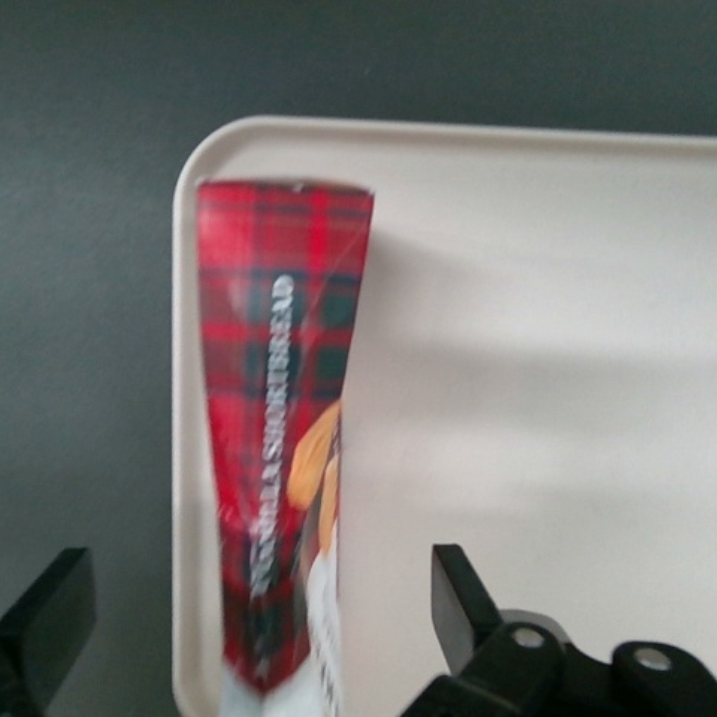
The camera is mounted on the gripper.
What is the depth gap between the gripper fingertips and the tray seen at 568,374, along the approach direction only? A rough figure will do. About 8 cm.
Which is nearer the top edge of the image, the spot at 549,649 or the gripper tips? The gripper tips are closer to the top edge than the spot at 549,649.
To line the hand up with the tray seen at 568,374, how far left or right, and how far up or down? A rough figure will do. It needs 12 cm to the right and 4 cm up.
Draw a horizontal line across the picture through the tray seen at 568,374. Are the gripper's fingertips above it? No.
